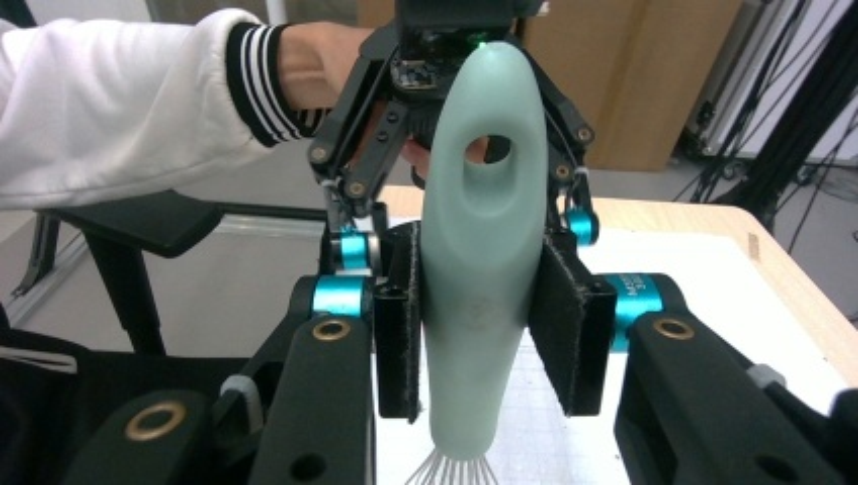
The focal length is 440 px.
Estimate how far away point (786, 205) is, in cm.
190.6
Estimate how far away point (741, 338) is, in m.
0.453
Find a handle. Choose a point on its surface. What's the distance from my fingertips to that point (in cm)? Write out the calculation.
Where the fingertips would meet: pixel (463, 267), depth ~ 11.2 cm
Handle: pixel (480, 265), depth ~ 8.4 cm
Ahead = object depth - fingertip depth = 8.4 - 11.2 = -2.8 cm
Right of the fingertips ~ 0.1 cm
Down from the fingertips ~ -0.2 cm
Total distance = sqrt(ahead**2 + right**2 + down**2) = sqrt((-2.8)**2 + 0.1**2 + (-0.2)**2) = 2.8 cm
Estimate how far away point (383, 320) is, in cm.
7.7
